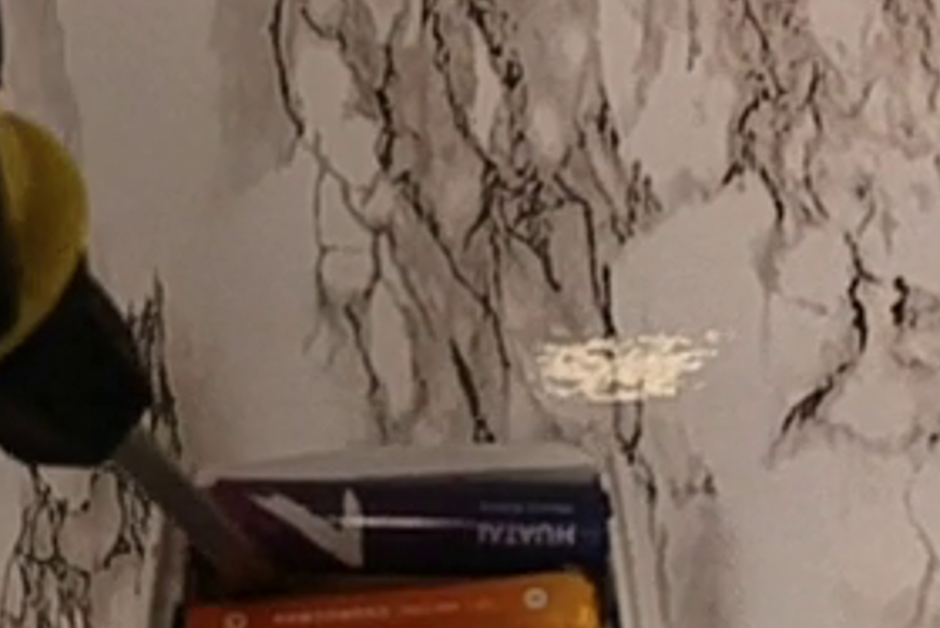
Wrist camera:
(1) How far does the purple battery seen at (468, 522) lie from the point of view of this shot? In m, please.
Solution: 0.116 metres
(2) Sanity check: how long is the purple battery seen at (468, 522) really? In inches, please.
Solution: 1.5 inches
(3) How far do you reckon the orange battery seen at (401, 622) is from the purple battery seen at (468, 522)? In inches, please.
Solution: 0.5 inches
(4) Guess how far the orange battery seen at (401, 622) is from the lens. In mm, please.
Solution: 109 millimetres
